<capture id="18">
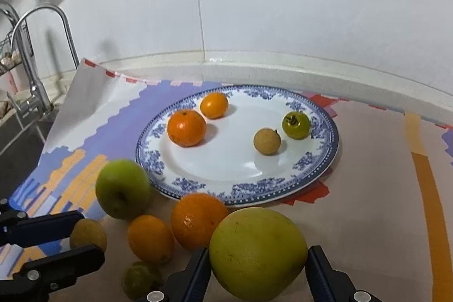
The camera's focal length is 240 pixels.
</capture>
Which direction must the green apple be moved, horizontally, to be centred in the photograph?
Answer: right
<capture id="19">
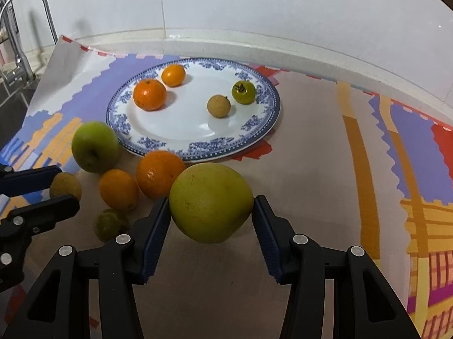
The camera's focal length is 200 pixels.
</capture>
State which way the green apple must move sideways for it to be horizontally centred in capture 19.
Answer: right
